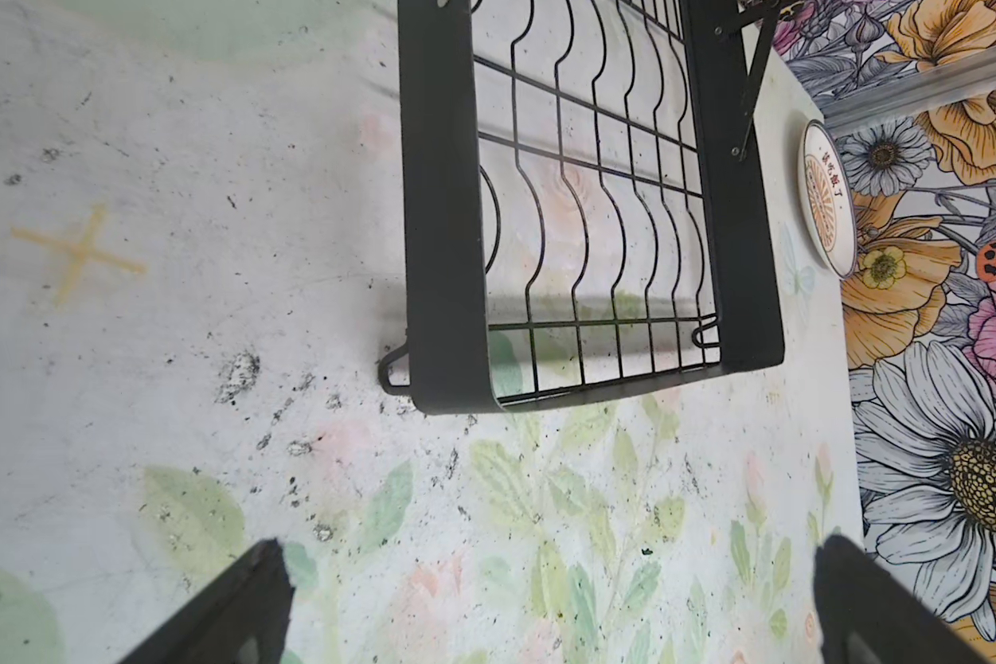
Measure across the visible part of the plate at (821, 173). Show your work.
Real size ≈ 19.6 cm
Edge pixels: (808, 123), (842, 276)
Size in the image = √((842 - 808)² + (276 - 123)²) = 157 px
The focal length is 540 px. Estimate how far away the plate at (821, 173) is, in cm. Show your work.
Depth = focal length · real size / size in the image = 540 · 19.6 / 157 = 67.4 cm
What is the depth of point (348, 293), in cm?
22.8
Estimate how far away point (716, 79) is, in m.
0.429
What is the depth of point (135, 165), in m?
0.181
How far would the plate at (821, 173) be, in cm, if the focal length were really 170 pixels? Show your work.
Depth = focal length · real size / size in the image = 170 · 19.6 / 157 = 21.2 cm
